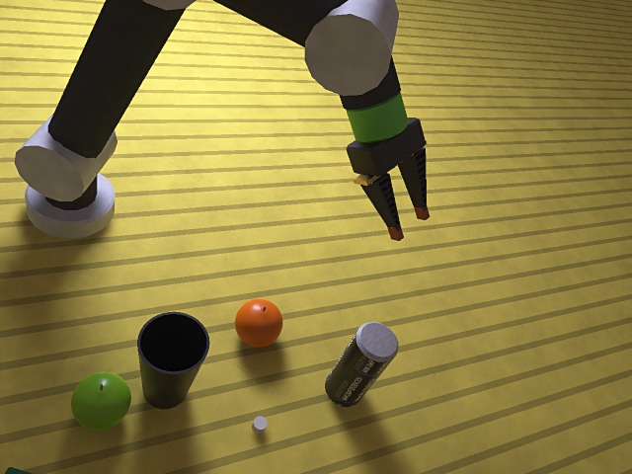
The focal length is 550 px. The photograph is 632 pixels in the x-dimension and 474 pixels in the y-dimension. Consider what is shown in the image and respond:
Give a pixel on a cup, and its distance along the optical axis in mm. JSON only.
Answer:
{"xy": [170, 353], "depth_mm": 659}

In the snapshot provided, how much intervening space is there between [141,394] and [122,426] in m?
0.042

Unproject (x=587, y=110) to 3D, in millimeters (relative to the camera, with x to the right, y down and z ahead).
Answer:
(737, -345, 1496)

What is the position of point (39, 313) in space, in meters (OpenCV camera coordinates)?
(-0.345, 0.096, 0.687)

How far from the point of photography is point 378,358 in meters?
0.626

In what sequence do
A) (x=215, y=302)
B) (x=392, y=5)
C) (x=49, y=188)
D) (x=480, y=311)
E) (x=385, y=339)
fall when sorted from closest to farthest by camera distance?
(x=392, y=5), (x=385, y=339), (x=49, y=188), (x=215, y=302), (x=480, y=311)

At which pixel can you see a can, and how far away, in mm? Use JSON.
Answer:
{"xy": [361, 363], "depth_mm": 639}

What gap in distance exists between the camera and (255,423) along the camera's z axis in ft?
2.169

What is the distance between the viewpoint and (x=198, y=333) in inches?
24.31

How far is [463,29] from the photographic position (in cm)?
161.1

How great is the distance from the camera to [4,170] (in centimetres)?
81.3

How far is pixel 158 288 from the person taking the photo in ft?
2.486

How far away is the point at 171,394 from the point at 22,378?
0.579ft

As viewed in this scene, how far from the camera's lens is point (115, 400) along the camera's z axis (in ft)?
1.942

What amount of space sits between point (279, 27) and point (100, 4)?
798 mm

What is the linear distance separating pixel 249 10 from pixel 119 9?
0.125 metres

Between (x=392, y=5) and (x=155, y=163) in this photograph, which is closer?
(x=392, y=5)

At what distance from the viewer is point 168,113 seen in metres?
1.000

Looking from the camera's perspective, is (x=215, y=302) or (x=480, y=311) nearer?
(x=215, y=302)
